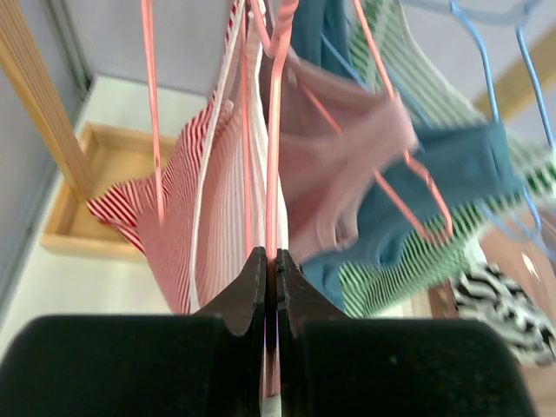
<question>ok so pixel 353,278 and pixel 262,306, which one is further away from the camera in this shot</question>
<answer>Pixel 353,278.</answer>
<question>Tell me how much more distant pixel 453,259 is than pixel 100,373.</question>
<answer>385 millimeters.</answer>
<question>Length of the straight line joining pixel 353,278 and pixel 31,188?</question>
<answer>591 millimeters.</answer>
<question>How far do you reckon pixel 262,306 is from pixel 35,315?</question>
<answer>573 millimeters.</answer>
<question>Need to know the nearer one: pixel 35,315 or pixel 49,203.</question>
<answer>Pixel 35,315.</answer>
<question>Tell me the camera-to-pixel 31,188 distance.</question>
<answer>595 millimeters.</answer>
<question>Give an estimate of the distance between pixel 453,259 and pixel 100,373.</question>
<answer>451 millimeters.</answer>
